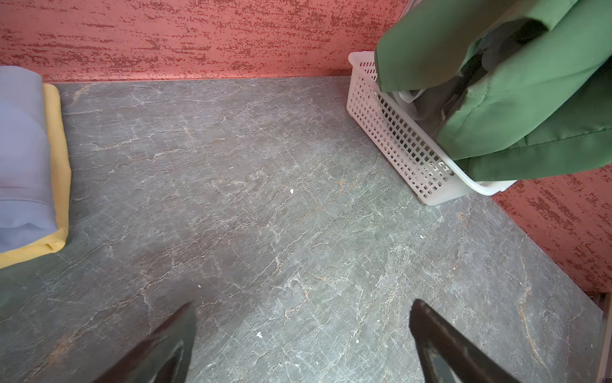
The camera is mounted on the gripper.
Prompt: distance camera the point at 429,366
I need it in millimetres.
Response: Approx. 82 millimetres.

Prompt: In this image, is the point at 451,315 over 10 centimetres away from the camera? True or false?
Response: True.

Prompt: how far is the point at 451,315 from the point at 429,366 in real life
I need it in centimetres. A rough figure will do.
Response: Approx. 29 centimetres.

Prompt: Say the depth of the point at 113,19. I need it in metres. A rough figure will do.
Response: Approx. 0.32 metres.

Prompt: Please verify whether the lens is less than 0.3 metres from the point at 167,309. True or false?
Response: True.

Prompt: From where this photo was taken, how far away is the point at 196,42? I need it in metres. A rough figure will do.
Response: Approx. 0.40 metres.

